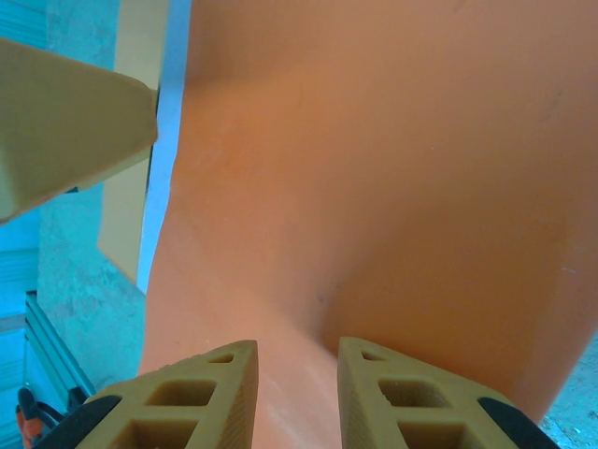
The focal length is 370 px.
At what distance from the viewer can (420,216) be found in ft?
0.257

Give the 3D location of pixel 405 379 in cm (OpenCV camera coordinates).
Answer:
(2.1, 3.1, 7.2)

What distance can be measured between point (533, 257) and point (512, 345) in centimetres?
1.7

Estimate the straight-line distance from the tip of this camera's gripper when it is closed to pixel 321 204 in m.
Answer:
0.039

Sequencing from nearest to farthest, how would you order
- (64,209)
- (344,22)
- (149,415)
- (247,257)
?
(149,415) < (344,22) < (247,257) < (64,209)

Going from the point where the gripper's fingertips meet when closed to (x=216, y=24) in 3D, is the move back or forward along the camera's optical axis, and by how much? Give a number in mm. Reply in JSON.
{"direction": "forward", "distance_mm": 30}

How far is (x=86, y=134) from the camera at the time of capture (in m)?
0.077

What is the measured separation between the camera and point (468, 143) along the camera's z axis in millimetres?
72

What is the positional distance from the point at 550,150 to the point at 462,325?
0.037m

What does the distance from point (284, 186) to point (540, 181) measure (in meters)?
0.061

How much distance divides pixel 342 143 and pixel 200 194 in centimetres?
6.4

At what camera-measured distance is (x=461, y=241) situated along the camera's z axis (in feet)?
0.242

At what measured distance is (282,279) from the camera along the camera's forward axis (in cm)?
10.6

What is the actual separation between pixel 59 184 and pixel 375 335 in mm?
76

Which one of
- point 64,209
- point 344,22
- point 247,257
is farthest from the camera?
point 64,209

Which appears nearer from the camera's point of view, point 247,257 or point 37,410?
point 247,257

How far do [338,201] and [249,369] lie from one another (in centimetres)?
4.4

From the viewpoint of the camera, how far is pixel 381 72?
0.271 ft

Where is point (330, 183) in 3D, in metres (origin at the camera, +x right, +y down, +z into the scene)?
(0.008, -0.010, 0.093)

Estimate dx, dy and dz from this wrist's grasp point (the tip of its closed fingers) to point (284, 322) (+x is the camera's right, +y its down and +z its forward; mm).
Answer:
(-4, -5, 12)

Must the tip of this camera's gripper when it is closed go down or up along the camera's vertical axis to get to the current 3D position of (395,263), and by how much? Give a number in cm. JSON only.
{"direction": "up", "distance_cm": 2.5}

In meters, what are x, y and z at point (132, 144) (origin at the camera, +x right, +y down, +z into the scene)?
(-0.039, -0.018, 0.087)

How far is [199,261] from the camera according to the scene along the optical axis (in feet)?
0.446

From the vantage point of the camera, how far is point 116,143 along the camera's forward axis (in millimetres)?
83

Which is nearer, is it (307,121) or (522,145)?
(522,145)

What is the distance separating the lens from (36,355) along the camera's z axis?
548 mm

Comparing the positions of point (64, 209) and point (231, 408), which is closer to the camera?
point (231, 408)
